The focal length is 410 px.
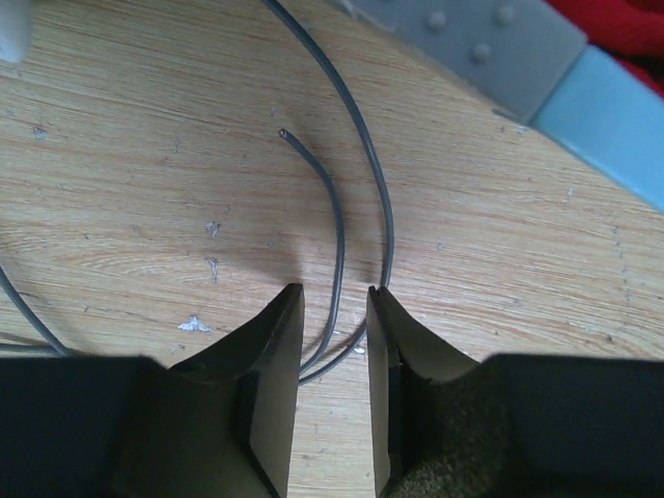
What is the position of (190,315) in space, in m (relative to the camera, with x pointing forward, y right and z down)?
(0.158, -0.056, 0.026)

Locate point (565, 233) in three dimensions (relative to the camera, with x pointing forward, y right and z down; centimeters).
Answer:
(15.5, 9.0, -0.6)

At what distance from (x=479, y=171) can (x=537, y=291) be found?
0.061 metres

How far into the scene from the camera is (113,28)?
0.113 metres

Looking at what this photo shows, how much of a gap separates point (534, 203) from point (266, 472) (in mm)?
127

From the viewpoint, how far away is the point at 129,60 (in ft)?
0.382

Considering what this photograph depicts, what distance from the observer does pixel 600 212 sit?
0.498 feet

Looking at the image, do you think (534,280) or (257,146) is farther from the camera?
(534,280)

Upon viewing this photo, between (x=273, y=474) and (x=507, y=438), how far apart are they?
65mm

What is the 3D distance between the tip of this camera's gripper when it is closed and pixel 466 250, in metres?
0.060

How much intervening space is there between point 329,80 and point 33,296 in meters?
0.132

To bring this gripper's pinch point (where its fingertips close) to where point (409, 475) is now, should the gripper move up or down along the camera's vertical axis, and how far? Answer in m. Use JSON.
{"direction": "down", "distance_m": 0.022}

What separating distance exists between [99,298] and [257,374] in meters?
0.112

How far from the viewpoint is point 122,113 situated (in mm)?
123

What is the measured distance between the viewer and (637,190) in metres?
0.056

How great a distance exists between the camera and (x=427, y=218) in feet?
0.483

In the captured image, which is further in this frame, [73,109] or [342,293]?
[342,293]

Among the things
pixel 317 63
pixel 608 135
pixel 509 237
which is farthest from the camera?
pixel 509 237

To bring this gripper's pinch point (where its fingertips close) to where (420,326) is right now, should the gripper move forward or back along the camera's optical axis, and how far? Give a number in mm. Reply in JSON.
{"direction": "back", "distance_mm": 48}

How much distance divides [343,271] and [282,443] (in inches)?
2.84

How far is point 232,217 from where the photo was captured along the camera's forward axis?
0.462ft

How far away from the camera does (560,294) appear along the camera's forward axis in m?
0.168

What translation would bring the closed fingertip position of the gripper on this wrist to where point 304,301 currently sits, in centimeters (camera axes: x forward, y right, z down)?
(0.3, -0.4, 0.1)

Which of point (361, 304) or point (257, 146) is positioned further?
point (361, 304)

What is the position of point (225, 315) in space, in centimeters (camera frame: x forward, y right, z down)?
(16.0, -4.2, 2.6)

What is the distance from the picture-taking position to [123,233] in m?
0.141

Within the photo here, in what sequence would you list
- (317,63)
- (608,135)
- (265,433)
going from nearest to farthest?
1. (608,135)
2. (265,433)
3. (317,63)
